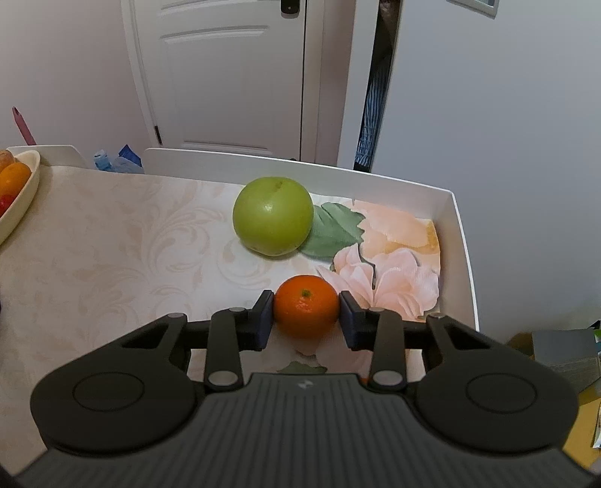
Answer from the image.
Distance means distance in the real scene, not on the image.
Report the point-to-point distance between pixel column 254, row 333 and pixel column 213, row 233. Somewhere around 5.1 in.
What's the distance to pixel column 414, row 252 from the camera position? Close to 7.4 in.
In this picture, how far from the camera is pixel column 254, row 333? Somewhere near 3.6 in.
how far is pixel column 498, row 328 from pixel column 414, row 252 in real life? About 21.4 in apart.
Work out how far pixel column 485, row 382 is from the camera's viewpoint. Roughly 1.9 in from the viewpoint.
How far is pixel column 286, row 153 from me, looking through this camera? The depth is 48.7 in.
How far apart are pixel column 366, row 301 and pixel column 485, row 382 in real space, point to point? I get 4.9 in.
